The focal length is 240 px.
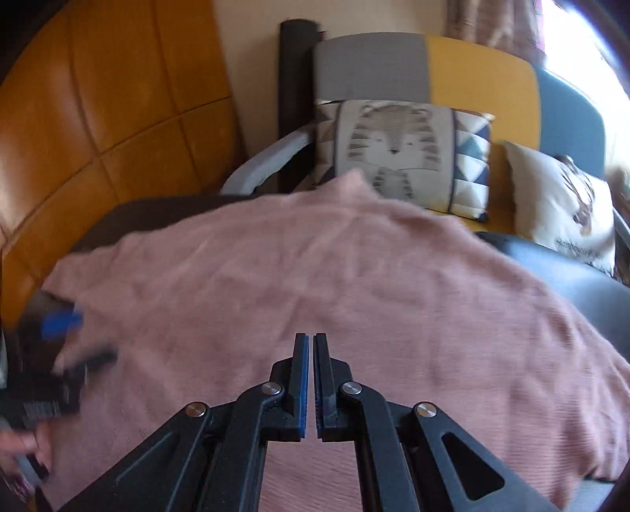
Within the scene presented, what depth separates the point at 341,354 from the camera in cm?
13.9

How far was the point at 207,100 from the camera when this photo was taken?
2.670 ft

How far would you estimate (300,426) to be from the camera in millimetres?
65

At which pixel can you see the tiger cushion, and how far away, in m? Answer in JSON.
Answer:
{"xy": [398, 154], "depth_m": 0.538}

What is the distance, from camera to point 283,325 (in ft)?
0.526

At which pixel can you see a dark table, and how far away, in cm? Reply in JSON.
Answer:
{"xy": [130, 215], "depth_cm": 40.8}

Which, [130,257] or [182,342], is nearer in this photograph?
[182,342]

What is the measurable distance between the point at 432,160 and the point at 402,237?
45.7 cm

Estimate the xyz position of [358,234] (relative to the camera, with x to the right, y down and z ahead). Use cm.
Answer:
(4.3, -3.4, 21.2)

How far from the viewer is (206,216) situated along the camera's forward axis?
287mm

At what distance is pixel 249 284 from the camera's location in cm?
19.2

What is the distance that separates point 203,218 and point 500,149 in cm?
76.2

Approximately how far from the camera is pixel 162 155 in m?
0.724

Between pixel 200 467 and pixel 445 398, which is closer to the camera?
pixel 200 467

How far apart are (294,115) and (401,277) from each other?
83.9cm

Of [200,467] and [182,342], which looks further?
[182,342]

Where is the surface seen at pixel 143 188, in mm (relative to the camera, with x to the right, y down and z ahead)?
(-616, -313, 700)

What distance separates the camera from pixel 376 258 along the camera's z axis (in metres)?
0.189

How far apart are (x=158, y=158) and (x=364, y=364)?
3.204 feet
